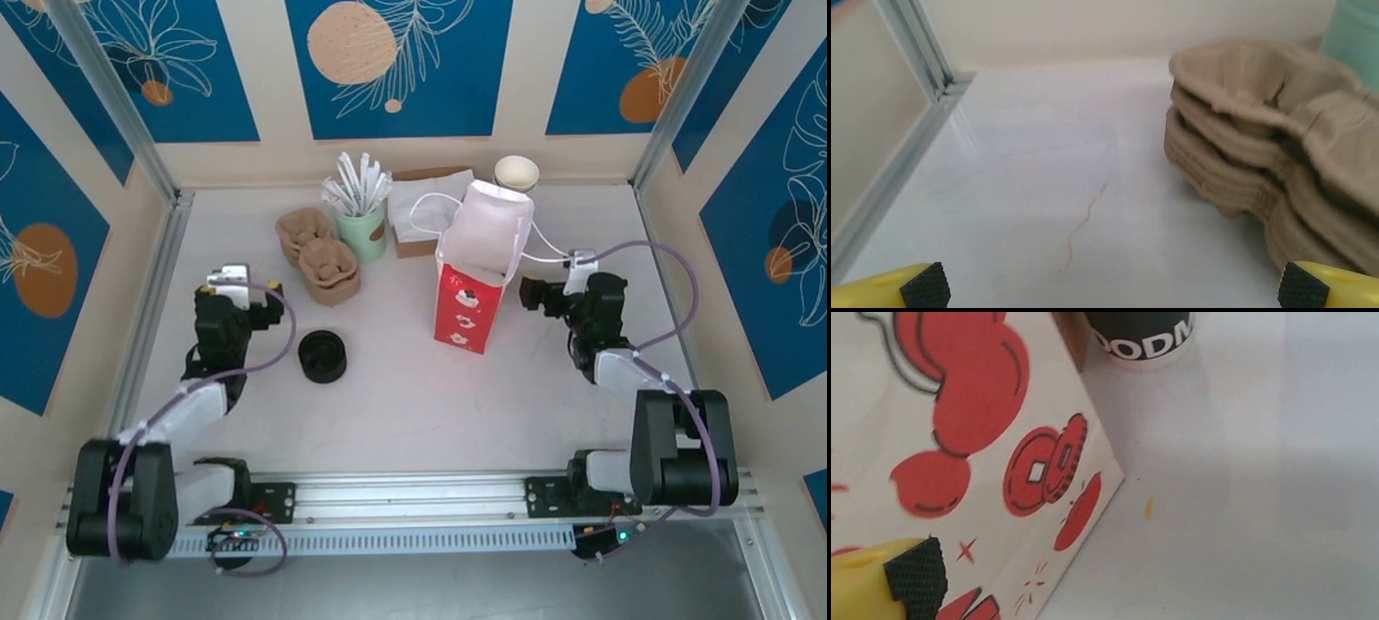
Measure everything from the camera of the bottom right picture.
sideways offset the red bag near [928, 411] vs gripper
6.8 centimetres to the left

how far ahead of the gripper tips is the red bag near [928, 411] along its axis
~4.6 centimetres

